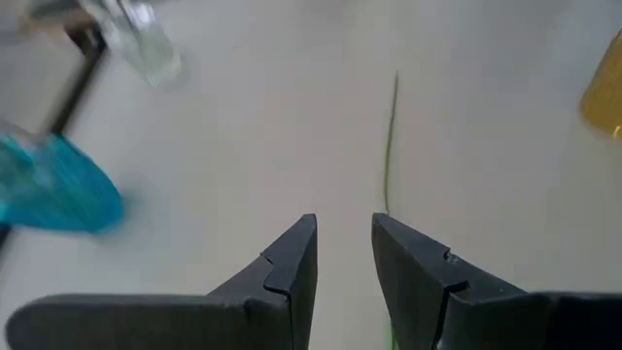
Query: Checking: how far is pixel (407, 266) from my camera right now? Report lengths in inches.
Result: ~2.9 inches
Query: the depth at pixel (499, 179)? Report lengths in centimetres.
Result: ~27.1 centimetres
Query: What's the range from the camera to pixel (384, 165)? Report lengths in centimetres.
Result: ~30.4 centimetres
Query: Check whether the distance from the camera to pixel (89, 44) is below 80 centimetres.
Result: Yes
